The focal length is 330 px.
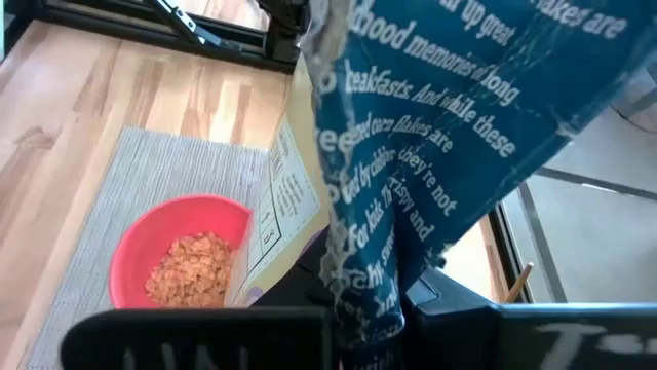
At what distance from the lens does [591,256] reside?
1.807 meters

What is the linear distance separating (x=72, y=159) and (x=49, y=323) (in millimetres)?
191

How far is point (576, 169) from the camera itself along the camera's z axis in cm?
216.3

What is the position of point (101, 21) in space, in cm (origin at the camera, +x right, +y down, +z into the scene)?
(-35.0, -25.4, 51.2)

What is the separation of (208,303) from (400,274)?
0.334m

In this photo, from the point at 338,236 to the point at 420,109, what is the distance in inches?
1.34

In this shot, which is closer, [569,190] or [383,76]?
[383,76]

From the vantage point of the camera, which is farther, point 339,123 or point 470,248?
point 470,248

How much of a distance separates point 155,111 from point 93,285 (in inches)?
9.70

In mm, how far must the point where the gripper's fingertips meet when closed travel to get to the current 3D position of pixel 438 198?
37

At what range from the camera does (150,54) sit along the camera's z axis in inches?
20.65

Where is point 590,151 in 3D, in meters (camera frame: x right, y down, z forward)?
(1.853, -0.234, 2.313)

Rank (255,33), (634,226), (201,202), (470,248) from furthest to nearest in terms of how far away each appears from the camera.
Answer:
1. (634,226)
2. (255,33)
3. (470,248)
4. (201,202)

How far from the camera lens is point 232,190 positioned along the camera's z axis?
1.464 ft

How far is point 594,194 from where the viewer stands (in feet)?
6.833

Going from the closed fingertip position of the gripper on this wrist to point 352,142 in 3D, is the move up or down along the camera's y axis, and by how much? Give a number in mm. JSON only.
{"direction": "up", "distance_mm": 26}

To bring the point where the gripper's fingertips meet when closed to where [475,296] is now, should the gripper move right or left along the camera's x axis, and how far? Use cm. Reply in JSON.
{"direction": "right", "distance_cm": 1.7}

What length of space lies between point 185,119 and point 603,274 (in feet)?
7.171

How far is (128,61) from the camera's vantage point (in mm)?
506

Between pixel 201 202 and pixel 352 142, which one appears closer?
pixel 352 142

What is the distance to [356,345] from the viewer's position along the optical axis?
6.6cm

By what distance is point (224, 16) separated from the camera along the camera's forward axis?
0.618m

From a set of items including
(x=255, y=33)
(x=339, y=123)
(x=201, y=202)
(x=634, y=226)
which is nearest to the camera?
(x=339, y=123)

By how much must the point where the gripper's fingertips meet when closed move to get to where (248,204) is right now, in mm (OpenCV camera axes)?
(-113, 7, 333)

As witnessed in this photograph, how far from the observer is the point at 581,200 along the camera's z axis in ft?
6.624

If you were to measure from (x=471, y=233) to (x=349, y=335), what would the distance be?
518 millimetres

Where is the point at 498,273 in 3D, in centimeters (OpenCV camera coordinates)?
(26.1, 13.5, 50.3)
